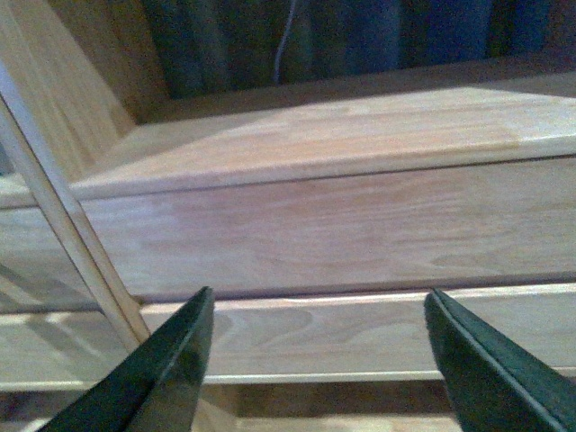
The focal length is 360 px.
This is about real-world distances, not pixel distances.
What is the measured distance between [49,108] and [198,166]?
0.497 feet

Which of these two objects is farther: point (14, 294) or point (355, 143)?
point (14, 294)

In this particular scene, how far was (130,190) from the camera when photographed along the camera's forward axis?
1.154ft

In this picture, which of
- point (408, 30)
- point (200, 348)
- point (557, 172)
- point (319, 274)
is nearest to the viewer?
point (200, 348)

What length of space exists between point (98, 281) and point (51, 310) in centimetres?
10.9

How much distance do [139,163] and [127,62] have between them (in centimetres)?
21.3

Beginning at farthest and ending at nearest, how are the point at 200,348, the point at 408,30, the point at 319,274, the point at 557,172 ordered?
the point at 408,30, the point at 319,274, the point at 557,172, the point at 200,348

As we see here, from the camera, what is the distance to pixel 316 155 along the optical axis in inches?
13.03

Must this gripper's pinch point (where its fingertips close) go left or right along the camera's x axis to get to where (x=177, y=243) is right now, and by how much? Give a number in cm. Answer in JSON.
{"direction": "left", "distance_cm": 12.6}

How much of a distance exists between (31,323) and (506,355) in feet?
1.88

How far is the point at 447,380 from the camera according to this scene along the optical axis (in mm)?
87

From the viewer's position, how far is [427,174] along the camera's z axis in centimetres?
31.9

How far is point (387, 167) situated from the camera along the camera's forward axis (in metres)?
0.32

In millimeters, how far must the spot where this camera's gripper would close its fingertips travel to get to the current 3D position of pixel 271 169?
237

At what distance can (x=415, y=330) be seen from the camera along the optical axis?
43.8 cm

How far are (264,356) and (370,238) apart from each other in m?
0.24

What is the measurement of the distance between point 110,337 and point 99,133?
0.883 ft

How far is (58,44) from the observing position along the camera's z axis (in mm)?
360

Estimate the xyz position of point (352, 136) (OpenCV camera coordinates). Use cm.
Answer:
(6.5, -8.4, 36.0)

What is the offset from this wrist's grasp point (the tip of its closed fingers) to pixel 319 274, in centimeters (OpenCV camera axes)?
(2.8, 3.8, 29.6)

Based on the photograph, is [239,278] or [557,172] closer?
[557,172]

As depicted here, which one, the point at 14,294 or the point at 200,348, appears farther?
the point at 14,294

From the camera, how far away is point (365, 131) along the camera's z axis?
1.197ft

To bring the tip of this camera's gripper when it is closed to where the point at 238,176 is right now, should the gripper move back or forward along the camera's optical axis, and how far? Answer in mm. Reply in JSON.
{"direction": "forward", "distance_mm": 233}

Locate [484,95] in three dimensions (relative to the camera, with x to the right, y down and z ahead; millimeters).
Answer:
(232, -146, 419)

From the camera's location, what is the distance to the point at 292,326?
447 mm

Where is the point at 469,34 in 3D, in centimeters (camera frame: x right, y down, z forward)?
(31.7, -32.4, 62.0)
